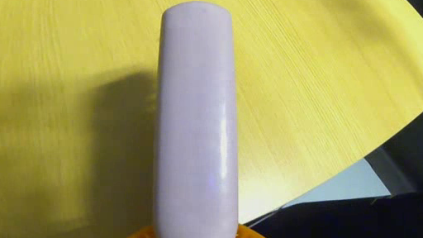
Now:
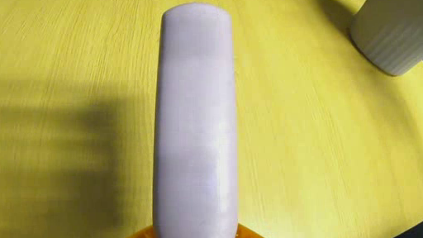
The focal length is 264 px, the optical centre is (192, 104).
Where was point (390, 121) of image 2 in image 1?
[351, 17]
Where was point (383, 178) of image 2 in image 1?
[364, 74]
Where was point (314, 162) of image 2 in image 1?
[275, 63]
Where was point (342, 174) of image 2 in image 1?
[314, 73]
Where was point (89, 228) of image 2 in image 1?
[26, 193]
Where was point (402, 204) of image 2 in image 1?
[396, 101]
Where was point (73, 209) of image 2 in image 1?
[5, 174]
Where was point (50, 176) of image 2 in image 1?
out of view
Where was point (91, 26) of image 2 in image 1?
out of view
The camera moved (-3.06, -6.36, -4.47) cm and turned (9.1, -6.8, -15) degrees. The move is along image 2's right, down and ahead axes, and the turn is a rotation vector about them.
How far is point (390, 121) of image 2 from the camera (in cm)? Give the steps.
Same point in image 1: (351, 17)
Lens distortion: too large to triangulate
Depth ≈ 38.3 cm
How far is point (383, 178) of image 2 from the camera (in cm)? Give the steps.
Same point in image 1: (364, 74)
Lens distortion: too large to triangulate
Depth ≈ 31.0 cm
